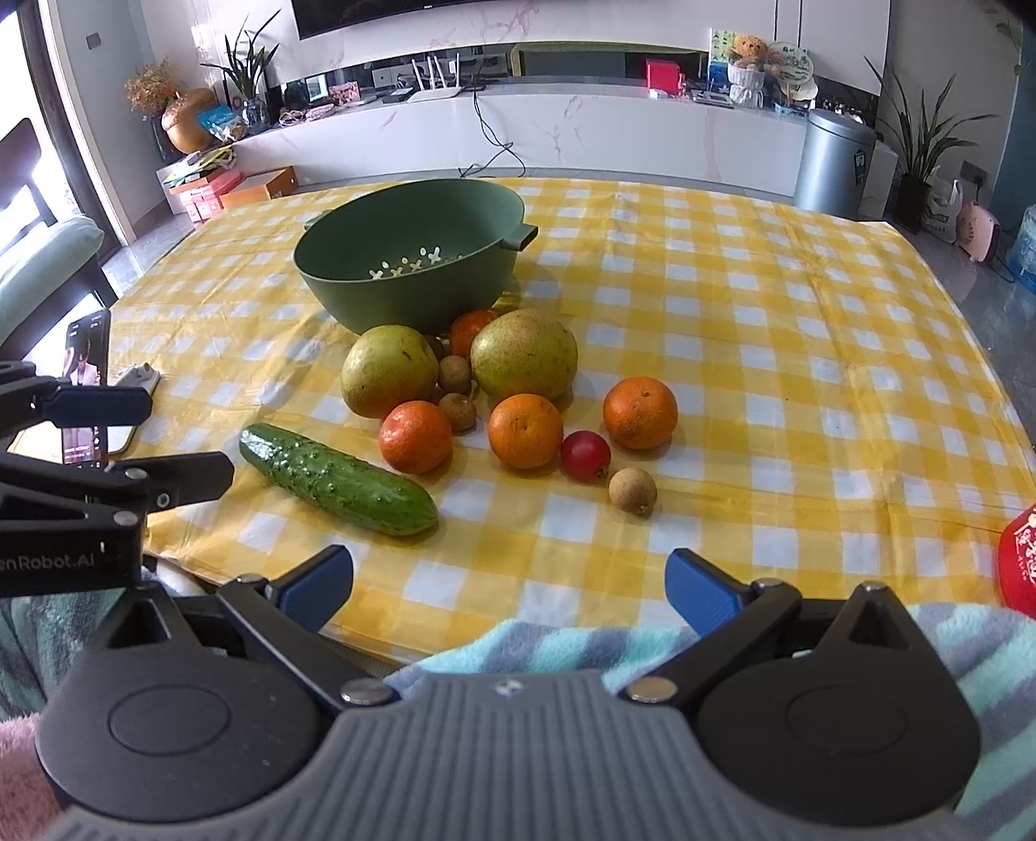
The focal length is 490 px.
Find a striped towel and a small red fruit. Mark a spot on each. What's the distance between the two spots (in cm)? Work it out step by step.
Striped towel: at (518, 647), depth ≈ 19.9 cm
Small red fruit: at (585, 455), depth ≈ 28.1 cm
Offset in the image plane ≈ 9.0 cm
Depth offset = 28.1 - 19.9 = 8.2 cm
Total distance = √(offset in the image plane² + depth offset²) = √(9.0² + 8.2²) = 12.2 cm
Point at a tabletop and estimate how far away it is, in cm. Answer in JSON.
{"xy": [810, 363], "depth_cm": 33.9}
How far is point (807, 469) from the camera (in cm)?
27.9
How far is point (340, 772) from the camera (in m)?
0.04
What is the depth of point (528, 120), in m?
1.48
